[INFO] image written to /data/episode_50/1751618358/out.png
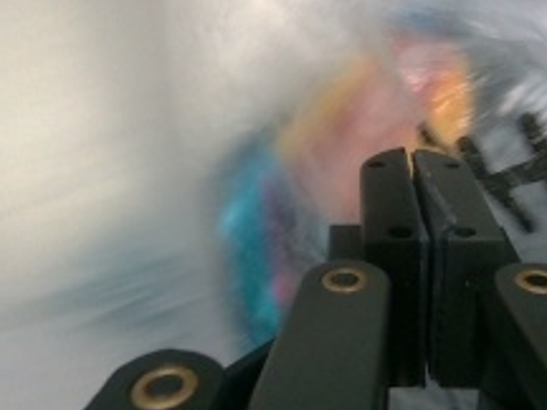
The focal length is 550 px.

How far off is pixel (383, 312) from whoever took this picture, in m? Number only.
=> 0.070
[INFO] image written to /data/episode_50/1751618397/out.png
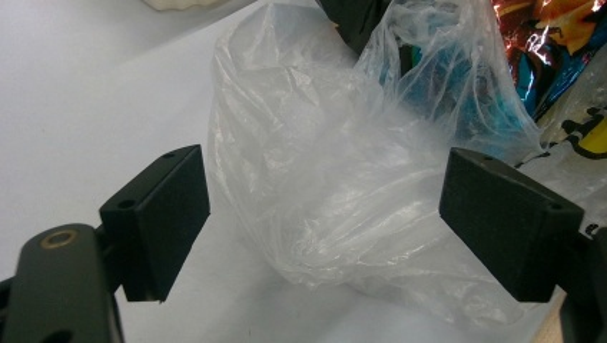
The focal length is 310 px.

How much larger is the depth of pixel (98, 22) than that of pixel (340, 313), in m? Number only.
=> 0.127
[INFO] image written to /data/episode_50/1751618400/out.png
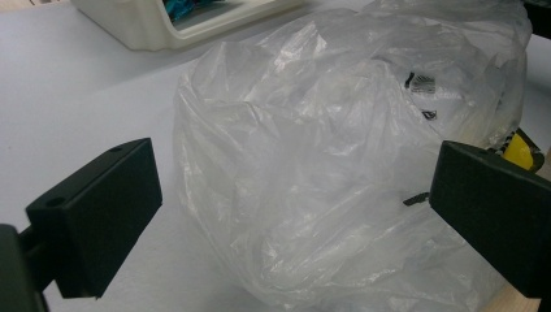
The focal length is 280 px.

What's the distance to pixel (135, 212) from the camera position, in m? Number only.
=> 0.078
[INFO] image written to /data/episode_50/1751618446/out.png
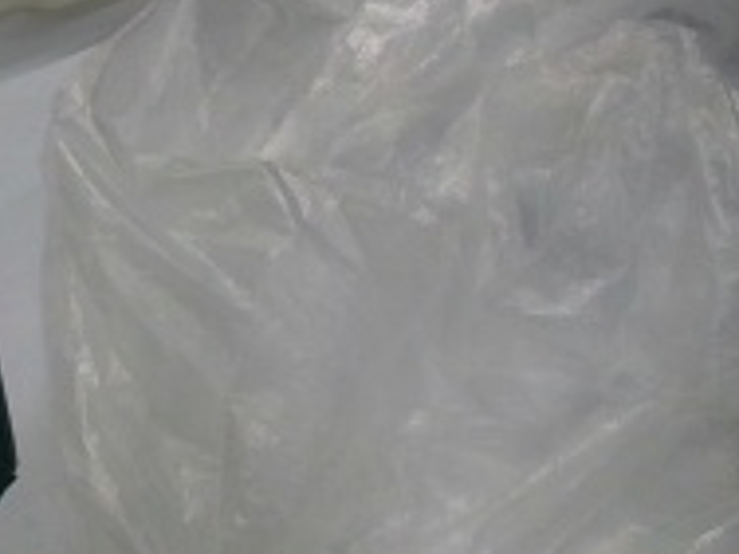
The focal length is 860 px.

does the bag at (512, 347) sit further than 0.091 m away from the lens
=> Yes.
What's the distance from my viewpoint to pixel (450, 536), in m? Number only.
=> 0.165
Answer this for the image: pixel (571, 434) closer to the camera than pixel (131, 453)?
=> No.
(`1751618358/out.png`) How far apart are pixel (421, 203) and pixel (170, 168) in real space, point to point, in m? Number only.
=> 0.189
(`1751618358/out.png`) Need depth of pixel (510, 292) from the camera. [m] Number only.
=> 0.069
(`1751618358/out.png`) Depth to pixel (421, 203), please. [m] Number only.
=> 0.097
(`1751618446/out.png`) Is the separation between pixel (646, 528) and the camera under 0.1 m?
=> No.
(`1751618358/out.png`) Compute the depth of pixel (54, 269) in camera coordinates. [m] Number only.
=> 0.246
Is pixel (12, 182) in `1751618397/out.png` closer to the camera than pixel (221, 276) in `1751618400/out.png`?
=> No.
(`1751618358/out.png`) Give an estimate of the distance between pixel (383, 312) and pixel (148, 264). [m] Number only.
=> 0.186
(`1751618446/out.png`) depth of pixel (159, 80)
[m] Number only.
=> 0.175
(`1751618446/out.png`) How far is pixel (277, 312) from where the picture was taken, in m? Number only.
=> 0.136
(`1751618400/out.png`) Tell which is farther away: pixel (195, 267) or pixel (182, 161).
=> pixel (182, 161)
